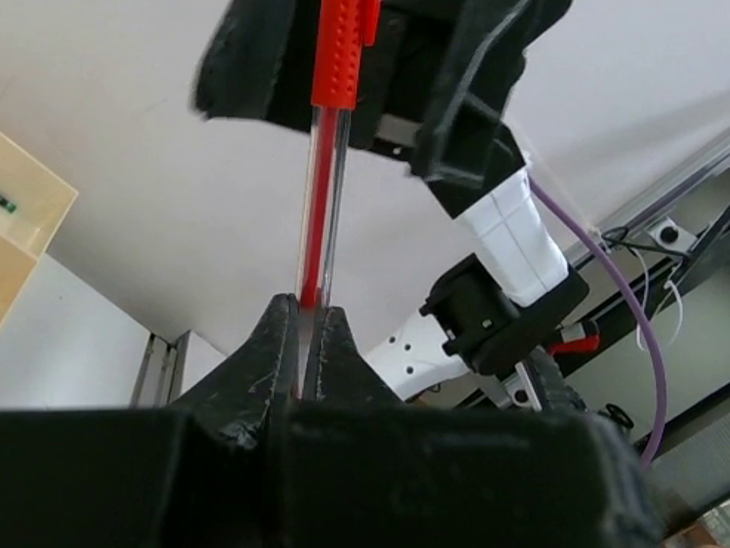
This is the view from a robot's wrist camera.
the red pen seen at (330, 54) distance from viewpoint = 4.6 inches
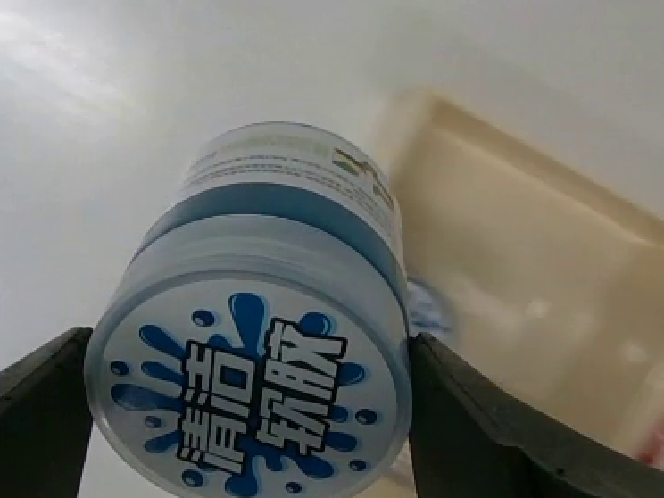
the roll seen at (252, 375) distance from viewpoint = 4.8 inches
